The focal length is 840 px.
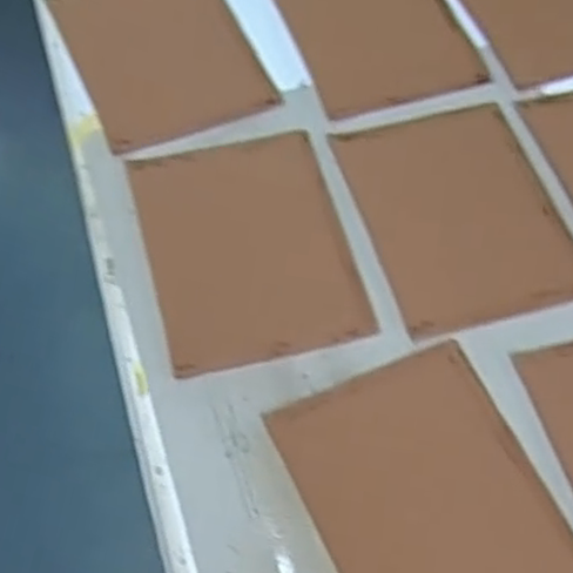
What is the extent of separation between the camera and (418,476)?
54.3 cm

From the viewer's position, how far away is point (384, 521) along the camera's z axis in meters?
0.54

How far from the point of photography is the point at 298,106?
677 millimetres

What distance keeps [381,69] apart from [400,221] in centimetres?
15.0

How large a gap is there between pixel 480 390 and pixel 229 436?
168 mm

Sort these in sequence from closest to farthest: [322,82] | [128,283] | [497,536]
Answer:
[497,536]
[128,283]
[322,82]

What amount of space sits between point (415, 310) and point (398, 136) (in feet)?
0.50

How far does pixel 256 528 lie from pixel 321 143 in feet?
0.99

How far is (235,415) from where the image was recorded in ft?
1.78

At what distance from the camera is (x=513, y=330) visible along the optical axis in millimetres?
587

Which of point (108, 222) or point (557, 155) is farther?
point (557, 155)

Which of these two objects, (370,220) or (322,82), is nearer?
(370,220)

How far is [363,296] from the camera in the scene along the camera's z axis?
588mm

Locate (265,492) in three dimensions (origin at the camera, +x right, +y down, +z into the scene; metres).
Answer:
(-0.013, 0.128, 0.521)

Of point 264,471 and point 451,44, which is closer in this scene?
point 264,471

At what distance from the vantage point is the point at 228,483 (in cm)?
52.1

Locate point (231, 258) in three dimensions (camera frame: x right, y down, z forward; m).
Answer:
(-0.038, -0.019, 0.587)

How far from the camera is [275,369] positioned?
0.56m

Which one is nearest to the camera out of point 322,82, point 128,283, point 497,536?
point 497,536

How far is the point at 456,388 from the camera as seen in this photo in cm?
56.3

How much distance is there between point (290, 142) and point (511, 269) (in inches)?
7.46

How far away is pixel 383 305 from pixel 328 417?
0.09 meters

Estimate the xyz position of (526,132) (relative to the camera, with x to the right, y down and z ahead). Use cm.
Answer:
(18.7, -12.0, 68.0)
